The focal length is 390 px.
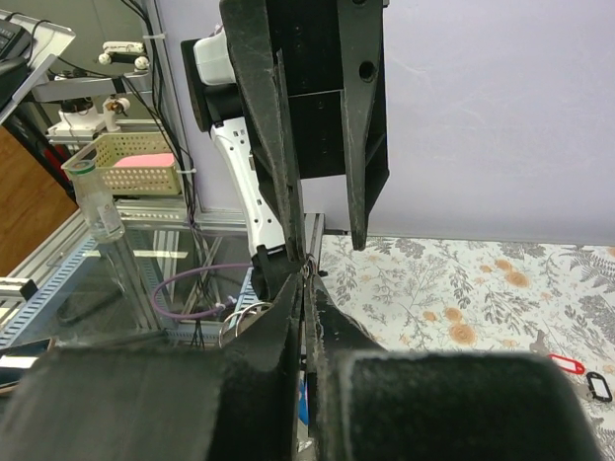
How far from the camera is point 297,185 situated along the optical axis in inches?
6.83

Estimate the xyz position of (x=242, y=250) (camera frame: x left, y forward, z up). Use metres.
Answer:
(0.133, 0.789, -0.040)

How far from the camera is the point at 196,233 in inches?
33.13

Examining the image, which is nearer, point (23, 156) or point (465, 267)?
point (465, 267)

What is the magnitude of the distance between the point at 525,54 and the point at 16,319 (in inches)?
37.91

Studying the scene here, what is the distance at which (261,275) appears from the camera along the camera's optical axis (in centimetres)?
53.0

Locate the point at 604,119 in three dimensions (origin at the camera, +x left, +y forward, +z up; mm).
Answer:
(-534, 689, 199)

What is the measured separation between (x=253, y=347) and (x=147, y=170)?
0.94m

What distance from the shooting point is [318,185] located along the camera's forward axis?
0.84 meters

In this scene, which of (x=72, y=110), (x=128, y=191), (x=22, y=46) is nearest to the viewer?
(x=22, y=46)

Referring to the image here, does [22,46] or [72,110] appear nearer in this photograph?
[22,46]

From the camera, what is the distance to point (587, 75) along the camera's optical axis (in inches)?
25.59

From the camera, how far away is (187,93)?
2.433ft

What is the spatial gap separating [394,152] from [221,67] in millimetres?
422

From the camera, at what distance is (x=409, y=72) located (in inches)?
26.79

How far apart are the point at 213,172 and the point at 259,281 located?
38.7 cm

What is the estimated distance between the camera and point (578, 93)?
0.67 metres

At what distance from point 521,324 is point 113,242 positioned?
0.79 meters

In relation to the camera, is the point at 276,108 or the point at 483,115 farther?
the point at 483,115

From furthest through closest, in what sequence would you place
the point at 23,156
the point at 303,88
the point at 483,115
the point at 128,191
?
1. the point at 23,156
2. the point at 128,191
3. the point at 483,115
4. the point at 303,88

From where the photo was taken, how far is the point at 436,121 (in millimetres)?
725

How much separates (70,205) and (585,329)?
8.526 ft

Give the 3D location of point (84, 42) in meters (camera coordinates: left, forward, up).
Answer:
(1.274, 2.189, 1.071)
